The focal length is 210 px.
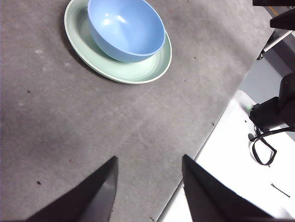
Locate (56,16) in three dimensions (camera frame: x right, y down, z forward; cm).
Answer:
(-16.0, -16.0, 35.5)

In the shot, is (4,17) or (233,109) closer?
(4,17)

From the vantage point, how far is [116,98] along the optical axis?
1.144 ft

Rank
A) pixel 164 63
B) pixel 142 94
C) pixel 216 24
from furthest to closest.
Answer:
1. pixel 216 24
2. pixel 164 63
3. pixel 142 94

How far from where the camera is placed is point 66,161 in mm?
277

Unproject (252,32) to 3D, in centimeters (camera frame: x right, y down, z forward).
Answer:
(32.2, -24.7, 66.6)

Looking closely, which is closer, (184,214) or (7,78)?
(7,78)

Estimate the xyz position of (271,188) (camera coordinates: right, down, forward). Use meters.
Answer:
(0.249, 0.160, 0.436)

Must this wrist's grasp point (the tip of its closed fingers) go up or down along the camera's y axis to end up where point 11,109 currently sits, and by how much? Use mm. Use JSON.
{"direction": "up", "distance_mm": 32}

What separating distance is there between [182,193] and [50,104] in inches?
9.54

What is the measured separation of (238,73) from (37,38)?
459mm

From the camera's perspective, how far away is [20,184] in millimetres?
244

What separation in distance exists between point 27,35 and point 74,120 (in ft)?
0.492

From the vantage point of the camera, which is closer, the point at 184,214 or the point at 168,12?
the point at 184,214

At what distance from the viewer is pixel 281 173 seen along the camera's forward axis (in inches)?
18.48

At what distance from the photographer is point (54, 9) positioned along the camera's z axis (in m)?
0.359

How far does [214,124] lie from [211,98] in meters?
0.061

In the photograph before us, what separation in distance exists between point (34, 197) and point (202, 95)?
1.138 ft

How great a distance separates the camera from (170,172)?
0.342 m

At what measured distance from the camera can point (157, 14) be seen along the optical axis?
15.41 inches

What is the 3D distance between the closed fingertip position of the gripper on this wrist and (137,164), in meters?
0.206

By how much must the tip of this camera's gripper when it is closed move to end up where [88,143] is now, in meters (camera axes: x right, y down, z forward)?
(-0.090, 0.016, 0.175)

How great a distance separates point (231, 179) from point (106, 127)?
0.254 metres

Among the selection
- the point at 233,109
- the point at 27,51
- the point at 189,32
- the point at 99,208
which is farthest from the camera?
the point at 189,32

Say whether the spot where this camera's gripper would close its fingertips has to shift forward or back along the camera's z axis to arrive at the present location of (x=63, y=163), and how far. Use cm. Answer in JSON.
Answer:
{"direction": "forward", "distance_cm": 15.1}

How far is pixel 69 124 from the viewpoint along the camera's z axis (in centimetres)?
29.7

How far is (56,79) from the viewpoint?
0.312 m
